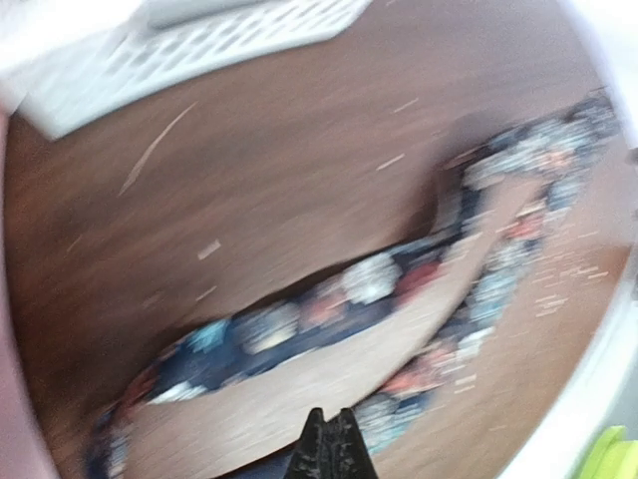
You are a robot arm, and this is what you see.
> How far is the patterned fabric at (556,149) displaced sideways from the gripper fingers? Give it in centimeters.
right 24.5 cm
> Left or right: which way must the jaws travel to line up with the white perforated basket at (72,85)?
left
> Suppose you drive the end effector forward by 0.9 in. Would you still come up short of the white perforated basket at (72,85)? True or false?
true
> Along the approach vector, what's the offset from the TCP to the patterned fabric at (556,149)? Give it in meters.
roughly 0.253 m
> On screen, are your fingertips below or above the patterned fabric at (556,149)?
below
